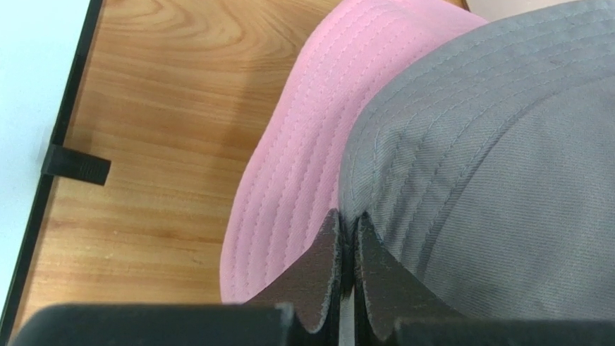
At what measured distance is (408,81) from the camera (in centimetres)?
17.0

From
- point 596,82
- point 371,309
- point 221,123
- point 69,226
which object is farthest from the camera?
point 221,123

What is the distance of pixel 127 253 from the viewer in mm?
254

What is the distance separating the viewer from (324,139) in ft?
0.567

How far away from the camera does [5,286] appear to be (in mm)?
202

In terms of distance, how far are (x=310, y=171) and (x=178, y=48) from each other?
0.467 ft

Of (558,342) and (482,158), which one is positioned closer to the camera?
(558,342)

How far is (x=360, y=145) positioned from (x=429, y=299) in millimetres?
80

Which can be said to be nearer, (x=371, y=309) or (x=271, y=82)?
(x=371, y=309)

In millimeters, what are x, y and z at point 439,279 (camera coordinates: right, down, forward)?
(43, 34, 145)

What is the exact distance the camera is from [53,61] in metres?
0.214

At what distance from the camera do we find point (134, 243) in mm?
255

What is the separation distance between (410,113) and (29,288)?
200 millimetres

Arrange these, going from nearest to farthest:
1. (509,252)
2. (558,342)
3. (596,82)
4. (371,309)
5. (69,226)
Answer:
(558,342), (371,309), (509,252), (596,82), (69,226)

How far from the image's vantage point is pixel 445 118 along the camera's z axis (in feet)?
0.512

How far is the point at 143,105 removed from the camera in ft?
0.849

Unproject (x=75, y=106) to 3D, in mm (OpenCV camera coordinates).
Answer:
(-117, -34, 244)

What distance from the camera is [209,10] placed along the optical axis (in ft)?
0.907

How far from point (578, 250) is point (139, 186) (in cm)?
21.4

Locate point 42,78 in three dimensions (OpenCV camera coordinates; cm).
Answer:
(-11.5, -4.1, 21.0)

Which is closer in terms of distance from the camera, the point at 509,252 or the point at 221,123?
the point at 509,252

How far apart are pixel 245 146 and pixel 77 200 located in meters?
0.094

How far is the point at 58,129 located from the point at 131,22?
7.7 centimetres
